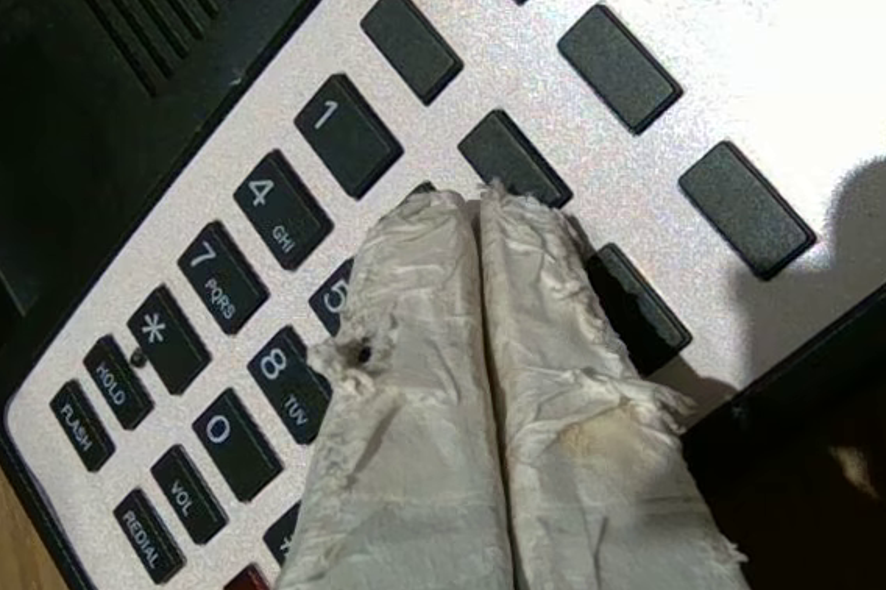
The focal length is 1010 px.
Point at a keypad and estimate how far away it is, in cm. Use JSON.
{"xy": [217, 270], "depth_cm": 15.0}
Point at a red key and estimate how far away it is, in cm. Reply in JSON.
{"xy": [245, 587], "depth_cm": 15.1}
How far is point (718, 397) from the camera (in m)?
0.114
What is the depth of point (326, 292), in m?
0.140
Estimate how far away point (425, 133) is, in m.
0.132
